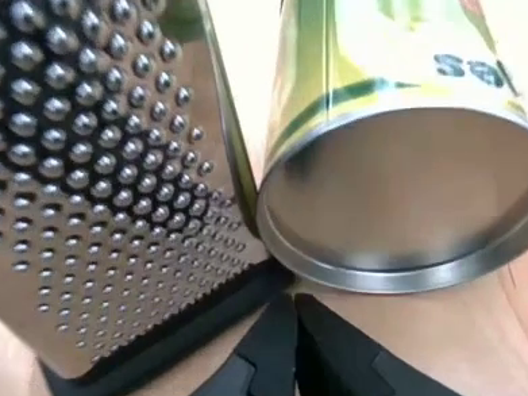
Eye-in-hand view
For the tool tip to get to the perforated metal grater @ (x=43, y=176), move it 4.6 centimetres to the left, 4.0 centimetres up and 2.4 centimetres back.
